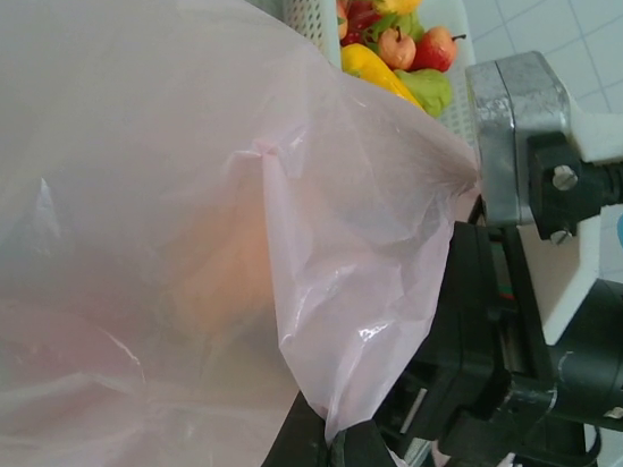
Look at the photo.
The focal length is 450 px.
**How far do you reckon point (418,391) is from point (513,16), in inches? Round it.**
Close to 27in.

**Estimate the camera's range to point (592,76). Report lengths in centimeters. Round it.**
Approximately 62cm.

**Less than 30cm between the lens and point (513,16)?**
No

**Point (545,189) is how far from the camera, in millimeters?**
Roughly 110mm from the viewpoint.

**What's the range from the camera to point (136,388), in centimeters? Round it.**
Around 25cm.

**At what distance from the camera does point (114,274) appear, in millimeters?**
Depth: 248mm.

